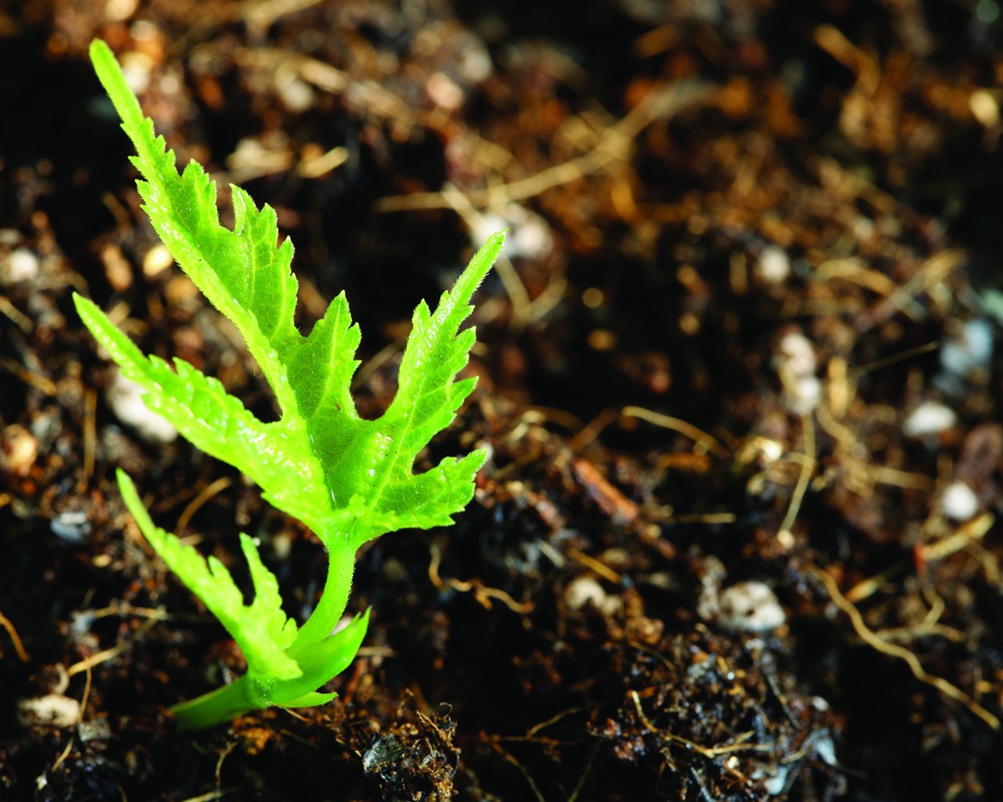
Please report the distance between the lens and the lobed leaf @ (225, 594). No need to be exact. That's 0.08 metres.
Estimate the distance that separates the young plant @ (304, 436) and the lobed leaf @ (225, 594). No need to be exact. roughly 0.01 metres
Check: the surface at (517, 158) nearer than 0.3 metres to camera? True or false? True
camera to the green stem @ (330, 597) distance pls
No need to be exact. Somewhere near 0.08 metres.
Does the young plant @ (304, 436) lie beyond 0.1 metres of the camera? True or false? False
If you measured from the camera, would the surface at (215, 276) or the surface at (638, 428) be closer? The surface at (215, 276) is nearer.
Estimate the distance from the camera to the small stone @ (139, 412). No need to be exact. The small stone @ (139, 412) sits about 0.10 metres away.
